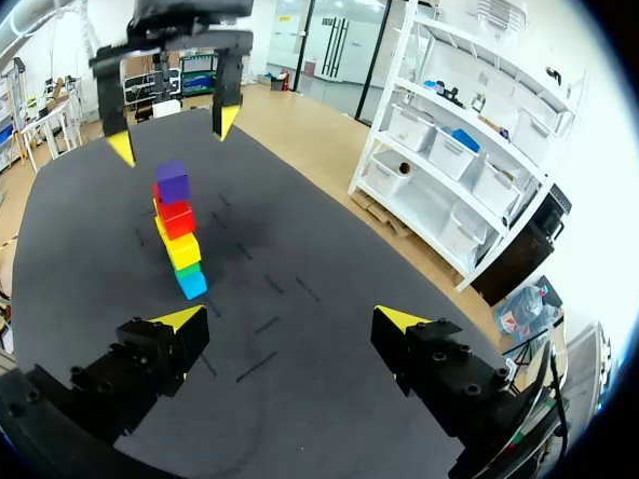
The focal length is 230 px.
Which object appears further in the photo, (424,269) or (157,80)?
(157,80)

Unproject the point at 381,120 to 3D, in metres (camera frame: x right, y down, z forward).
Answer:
(0.417, -0.762, 1.296)

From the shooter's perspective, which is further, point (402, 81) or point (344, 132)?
point (344, 132)

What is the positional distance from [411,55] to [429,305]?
178.1 centimetres

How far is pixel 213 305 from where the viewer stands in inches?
9.92

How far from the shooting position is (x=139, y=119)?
1.85 metres

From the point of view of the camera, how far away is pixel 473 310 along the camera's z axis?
4.211 ft

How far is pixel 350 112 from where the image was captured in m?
3.12

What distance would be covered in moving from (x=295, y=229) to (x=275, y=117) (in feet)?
8.56

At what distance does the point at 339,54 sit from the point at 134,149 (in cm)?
340.1

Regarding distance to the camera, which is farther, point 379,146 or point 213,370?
point 379,146

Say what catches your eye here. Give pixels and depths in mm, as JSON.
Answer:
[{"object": "purple cube", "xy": [172, 180], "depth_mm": 171}]

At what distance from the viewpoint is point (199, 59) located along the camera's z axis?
2.19 m

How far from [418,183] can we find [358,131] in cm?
148.2

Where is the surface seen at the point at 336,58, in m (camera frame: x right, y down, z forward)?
(0.323, -2.689, 2.622)

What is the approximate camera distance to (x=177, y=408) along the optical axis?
6.18 inches

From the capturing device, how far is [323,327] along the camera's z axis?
0.27 meters

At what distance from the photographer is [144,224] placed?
0.961 feet
